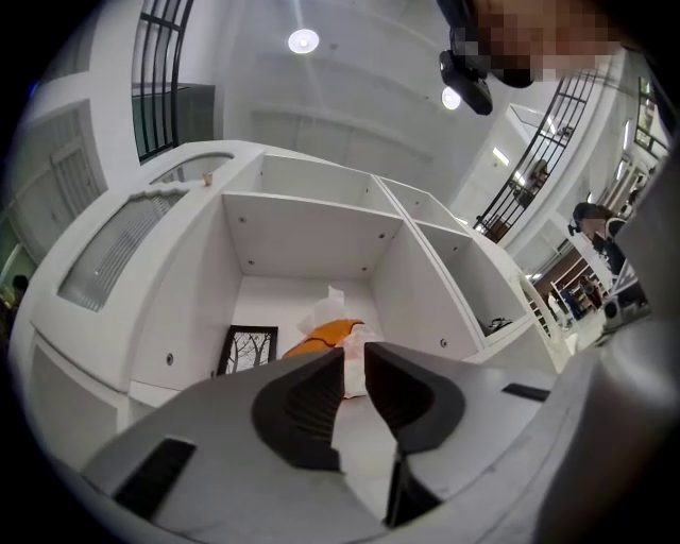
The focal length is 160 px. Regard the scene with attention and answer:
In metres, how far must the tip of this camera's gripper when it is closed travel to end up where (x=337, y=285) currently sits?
0.365

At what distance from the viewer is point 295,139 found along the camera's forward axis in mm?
2803

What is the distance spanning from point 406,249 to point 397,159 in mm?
4191

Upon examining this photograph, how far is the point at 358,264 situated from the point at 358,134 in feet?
12.686

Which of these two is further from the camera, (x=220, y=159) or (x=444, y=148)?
(x=444, y=148)

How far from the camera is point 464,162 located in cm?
308.0

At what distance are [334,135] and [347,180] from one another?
3498mm

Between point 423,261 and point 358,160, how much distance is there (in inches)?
157.49

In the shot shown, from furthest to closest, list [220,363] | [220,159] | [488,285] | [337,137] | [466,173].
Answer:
[466,173], [337,137], [488,285], [220,159], [220,363]

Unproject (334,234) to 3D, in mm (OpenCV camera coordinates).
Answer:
(-24, -80, 352)

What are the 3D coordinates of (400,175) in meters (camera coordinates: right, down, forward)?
(1.420, -2.439, 3.678)

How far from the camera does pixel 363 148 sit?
3.137m

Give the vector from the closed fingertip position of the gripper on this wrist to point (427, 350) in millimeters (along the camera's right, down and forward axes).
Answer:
(143, 94, 147)

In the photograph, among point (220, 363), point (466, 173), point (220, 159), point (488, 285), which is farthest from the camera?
point (466, 173)

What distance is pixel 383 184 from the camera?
497 millimetres

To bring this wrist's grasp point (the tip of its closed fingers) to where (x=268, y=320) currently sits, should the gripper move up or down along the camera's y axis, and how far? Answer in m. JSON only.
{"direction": "down", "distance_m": 0.065}

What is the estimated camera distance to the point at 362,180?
548mm

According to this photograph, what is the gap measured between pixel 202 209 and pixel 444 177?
5.005 meters

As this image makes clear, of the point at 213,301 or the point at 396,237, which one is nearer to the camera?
the point at 213,301

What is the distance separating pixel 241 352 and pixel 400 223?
1.445 feet

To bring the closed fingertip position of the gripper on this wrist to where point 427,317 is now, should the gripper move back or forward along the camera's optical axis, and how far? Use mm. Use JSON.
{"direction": "forward", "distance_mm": 158}

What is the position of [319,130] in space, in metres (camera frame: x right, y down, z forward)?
(-0.548, -2.982, 2.749)

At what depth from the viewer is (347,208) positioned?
12.24 inches

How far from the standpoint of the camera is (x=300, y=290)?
0.423 m

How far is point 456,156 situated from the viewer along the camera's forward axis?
3026 millimetres

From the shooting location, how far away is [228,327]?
294 millimetres
